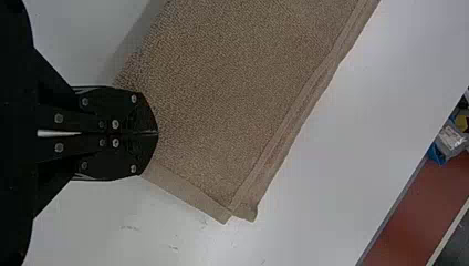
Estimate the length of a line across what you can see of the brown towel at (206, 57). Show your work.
True size ~ 17.2 cm
Edges: (151, 26), (307, 115)
Size in pixels = sqrt((307 - 151)**2 + (115 - 26)**2) = 180 px
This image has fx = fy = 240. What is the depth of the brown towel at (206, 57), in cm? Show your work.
Depth = focal length * true size / size in pixels = 240 * 17.2 / 180 = 22.9 cm
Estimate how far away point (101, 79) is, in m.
0.181
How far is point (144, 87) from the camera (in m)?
0.194
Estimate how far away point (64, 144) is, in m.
0.120
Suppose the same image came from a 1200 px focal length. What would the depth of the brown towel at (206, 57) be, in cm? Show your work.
Depth = focal length * true size / size in pixels = 1200 * 17.2 / 180 = 114.7 cm
